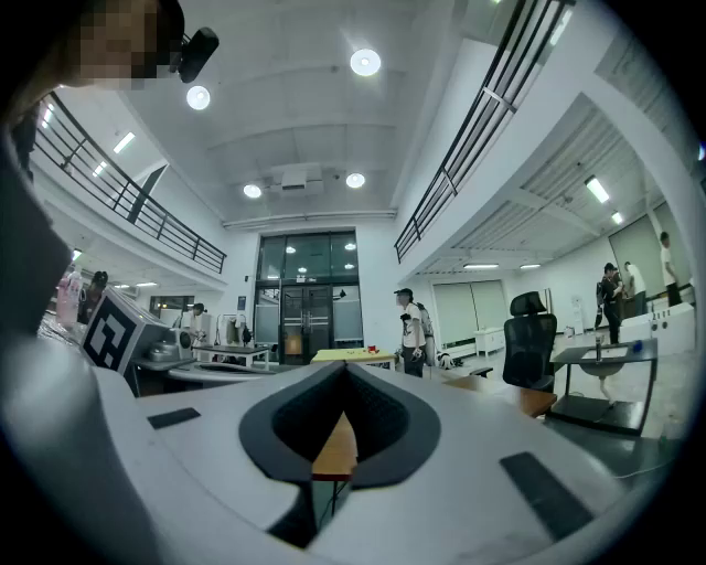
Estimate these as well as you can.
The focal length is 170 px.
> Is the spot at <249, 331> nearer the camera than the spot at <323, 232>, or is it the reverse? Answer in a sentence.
The spot at <249, 331> is closest.
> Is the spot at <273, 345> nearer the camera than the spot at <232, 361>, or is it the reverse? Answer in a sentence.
The spot at <232, 361> is closest.
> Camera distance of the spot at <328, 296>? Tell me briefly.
16.3 feet from the camera.
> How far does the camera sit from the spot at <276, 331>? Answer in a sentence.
It's about 15.2 feet away.
